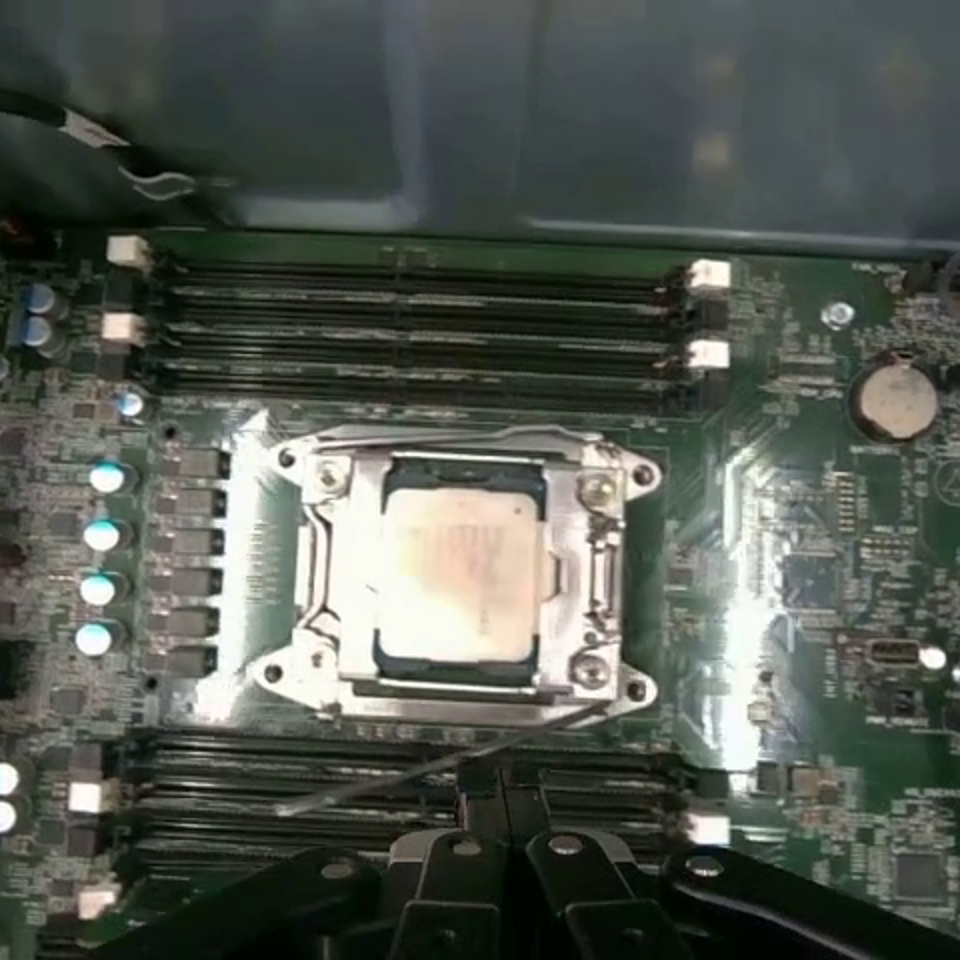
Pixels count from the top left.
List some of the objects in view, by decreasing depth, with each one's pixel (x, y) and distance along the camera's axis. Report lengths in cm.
- black memory slot: [301, 349], 21.1 cm
- black memory slot: [197, 275], 21.1 cm
- black memory slot: [239, 317], 21.0 cm
- black memory slot: [573, 395], 20.9 cm
- silver capacitor: [47, 301], 20.6 cm
- silver capacitor: [41, 335], 20.5 cm
- silver CPU processor: [447, 577], 20.0 cm

